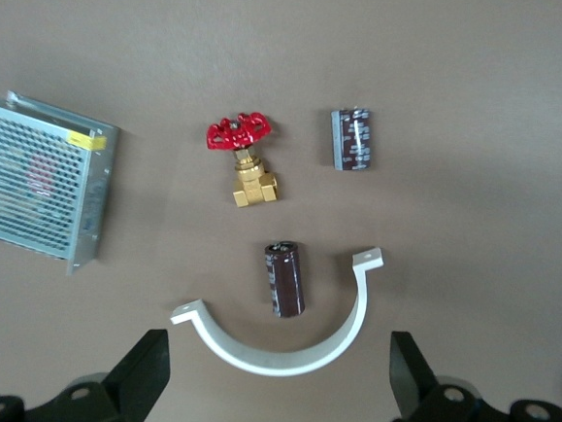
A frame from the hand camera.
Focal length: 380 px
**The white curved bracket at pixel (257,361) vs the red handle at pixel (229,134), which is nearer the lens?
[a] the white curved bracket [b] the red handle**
[b] the red handle

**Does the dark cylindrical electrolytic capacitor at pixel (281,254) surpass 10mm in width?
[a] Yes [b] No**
[a] Yes

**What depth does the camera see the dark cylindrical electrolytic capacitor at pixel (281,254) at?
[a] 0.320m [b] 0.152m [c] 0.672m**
[a] 0.320m

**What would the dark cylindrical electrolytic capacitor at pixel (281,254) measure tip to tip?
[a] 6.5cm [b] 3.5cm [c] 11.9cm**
[a] 6.5cm

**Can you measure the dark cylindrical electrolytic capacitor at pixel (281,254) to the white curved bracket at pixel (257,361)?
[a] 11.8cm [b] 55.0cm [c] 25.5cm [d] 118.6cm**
[a] 11.8cm

